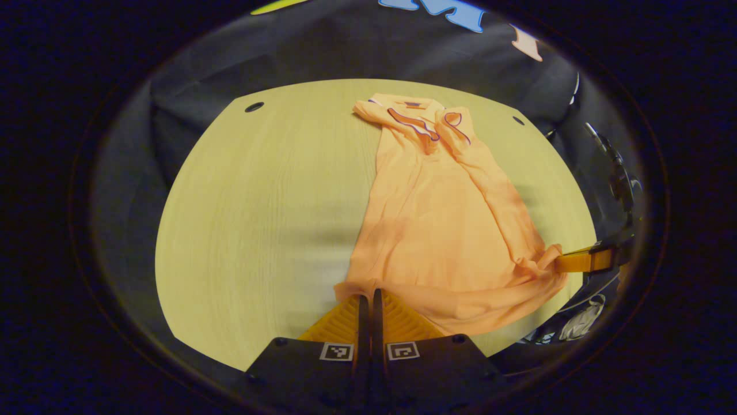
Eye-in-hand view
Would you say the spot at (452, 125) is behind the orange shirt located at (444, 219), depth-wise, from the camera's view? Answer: Yes.
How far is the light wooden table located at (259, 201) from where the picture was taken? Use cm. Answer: 23 cm.
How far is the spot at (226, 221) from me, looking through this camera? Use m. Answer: 0.21 m.
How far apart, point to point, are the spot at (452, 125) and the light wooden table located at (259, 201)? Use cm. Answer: 35 cm.
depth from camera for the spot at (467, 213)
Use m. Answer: 0.22 m.
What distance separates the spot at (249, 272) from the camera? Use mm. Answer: 177 mm.
